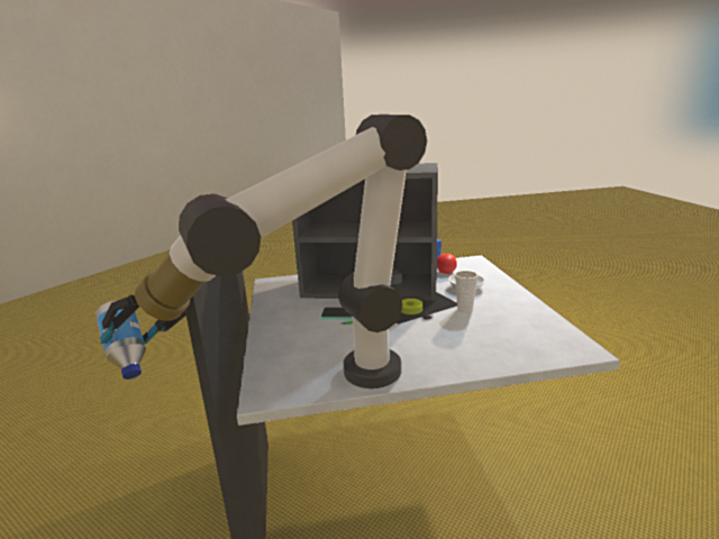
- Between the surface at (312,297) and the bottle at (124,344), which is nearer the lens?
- the bottle at (124,344)
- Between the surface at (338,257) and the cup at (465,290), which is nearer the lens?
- the cup at (465,290)
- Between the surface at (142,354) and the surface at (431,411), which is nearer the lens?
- the surface at (142,354)
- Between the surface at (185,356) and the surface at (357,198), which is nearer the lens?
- the surface at (357,198)
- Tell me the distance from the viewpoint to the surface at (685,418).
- The camera is 6.6 feet from the surface at (685,418).
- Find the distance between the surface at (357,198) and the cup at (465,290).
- About 1.6 feet.
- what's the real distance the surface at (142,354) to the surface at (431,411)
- Just about 5.2 feet.
